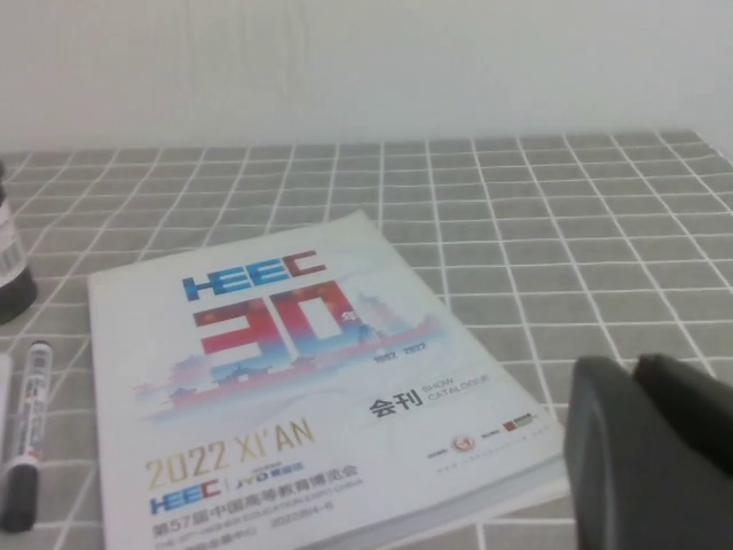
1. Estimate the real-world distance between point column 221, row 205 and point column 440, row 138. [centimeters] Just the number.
25.4
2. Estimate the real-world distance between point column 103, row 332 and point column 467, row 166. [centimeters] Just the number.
38.3
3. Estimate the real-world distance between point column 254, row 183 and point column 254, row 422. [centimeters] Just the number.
35.5
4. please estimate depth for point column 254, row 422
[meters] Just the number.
0.353
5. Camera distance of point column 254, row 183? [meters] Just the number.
0.663
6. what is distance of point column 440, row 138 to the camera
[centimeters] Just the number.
73.8
